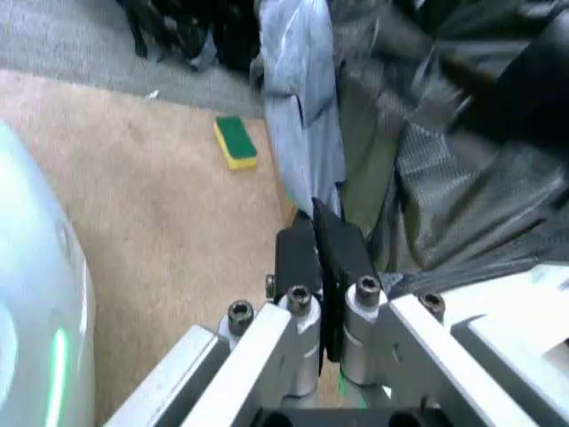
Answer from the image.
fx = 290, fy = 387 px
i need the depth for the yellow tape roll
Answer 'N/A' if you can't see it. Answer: N/A
Based on this photo, what's the distance between the sponge located at 234,142 and point 28,25? Answer 'N/A' if you can't see it. Answer: ~49.7 centimeters
